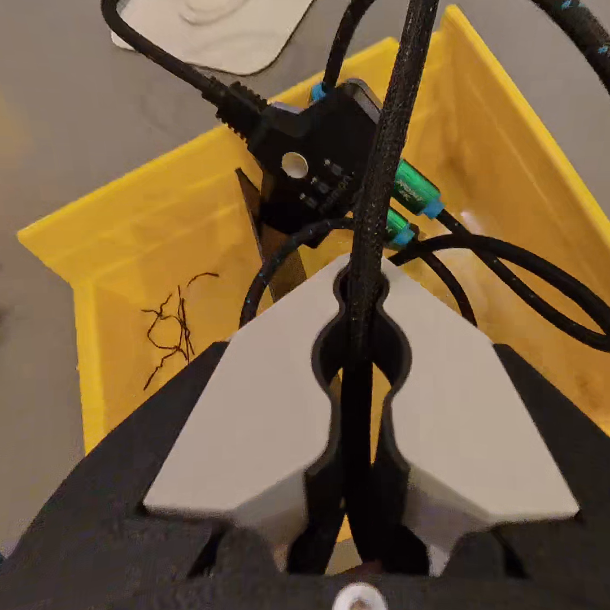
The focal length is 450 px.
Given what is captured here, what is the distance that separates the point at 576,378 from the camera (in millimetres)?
229

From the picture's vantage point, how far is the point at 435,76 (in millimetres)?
253

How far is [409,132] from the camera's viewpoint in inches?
11.14

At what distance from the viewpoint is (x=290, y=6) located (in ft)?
1.373

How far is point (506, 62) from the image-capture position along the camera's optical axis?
31.4cm

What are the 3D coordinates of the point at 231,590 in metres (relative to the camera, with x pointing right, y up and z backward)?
(-0.008, -0.032, -0.053)

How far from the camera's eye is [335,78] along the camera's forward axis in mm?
211

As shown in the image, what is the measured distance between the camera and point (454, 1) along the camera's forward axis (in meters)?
0.351

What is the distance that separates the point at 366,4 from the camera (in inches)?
6.79

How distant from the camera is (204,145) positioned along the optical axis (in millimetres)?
260
